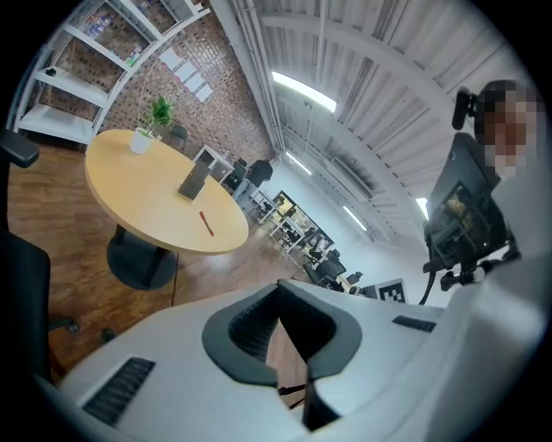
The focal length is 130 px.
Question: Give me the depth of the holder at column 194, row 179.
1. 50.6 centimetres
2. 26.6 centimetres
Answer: 1.

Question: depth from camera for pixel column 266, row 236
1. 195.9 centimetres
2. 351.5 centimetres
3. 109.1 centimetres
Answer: 2.

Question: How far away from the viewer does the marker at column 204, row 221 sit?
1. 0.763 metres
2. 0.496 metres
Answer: 2.

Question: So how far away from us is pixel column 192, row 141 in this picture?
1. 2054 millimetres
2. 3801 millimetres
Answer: 1.

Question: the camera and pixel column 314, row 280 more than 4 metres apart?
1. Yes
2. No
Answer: 2.

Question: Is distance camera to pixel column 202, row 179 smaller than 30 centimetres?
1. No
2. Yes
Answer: 1.

